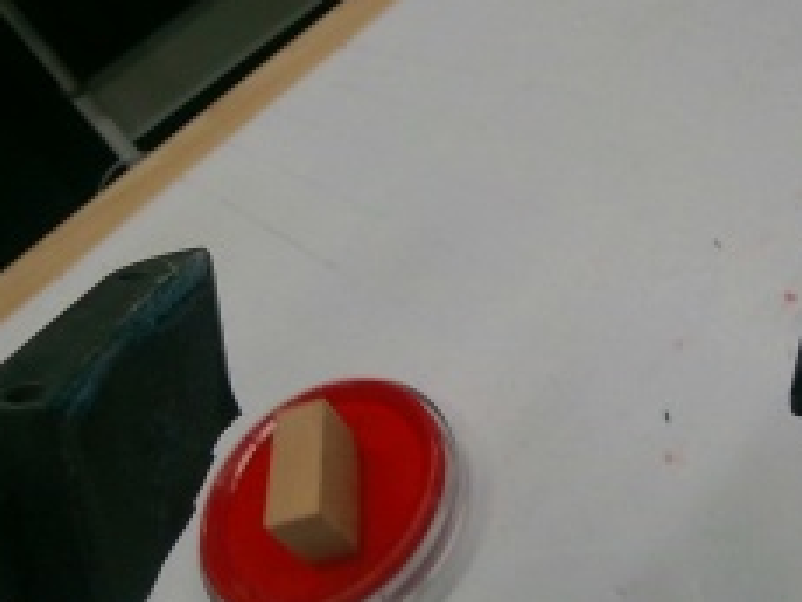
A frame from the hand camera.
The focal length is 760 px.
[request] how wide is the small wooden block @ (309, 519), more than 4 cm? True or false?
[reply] False
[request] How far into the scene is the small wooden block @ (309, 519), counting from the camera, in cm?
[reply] 18.1 cm
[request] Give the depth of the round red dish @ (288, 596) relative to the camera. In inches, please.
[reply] 7.7 in
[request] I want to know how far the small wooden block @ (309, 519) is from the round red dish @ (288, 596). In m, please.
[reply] 0.029 m
